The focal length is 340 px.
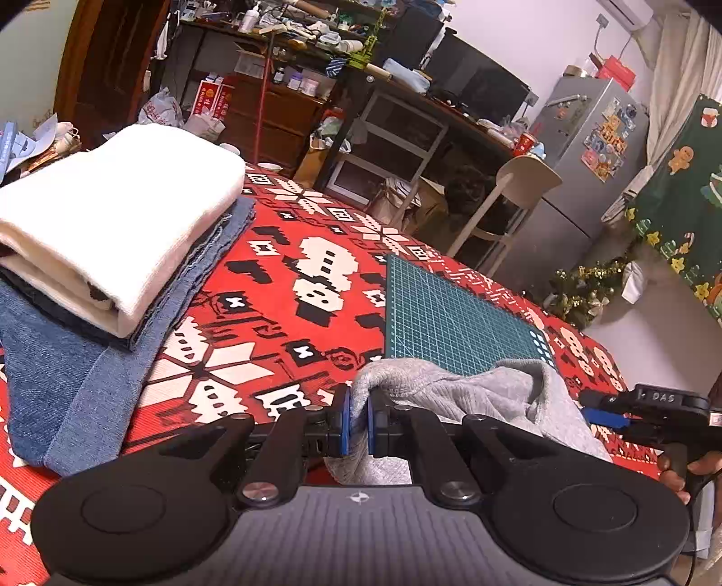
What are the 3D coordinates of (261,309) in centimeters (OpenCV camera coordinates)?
(-8.1, -0.5, 26.6)

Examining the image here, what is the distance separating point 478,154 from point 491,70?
0.572 meters

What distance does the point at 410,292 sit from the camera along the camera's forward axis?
39.4 centimetres

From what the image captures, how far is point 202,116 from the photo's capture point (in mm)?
1357

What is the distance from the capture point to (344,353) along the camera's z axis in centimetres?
27.3

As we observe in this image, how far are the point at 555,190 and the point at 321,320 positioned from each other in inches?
63.25

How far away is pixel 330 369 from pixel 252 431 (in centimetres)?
16.4

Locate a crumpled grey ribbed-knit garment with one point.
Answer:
(474, 401)

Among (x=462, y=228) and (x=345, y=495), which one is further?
(x=462, y=228)

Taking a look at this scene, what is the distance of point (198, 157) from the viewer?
0.246 meters

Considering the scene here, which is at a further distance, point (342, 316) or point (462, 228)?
point (462, 228)

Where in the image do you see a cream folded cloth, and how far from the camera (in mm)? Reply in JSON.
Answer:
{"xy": [122, 212], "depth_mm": 164}

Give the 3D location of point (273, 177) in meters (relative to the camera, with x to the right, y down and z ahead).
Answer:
(-0.128, -0.204, 0.456)

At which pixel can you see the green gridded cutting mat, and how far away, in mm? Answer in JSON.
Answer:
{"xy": [451, 316], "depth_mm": 401}

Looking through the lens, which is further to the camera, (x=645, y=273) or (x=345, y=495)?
(x=645, y=273)

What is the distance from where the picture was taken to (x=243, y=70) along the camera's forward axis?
4.224 feet

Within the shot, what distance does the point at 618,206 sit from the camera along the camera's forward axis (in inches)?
47.20

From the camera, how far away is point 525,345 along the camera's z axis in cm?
44.3

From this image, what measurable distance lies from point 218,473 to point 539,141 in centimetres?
200.8

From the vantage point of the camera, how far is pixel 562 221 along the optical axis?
4.838ft
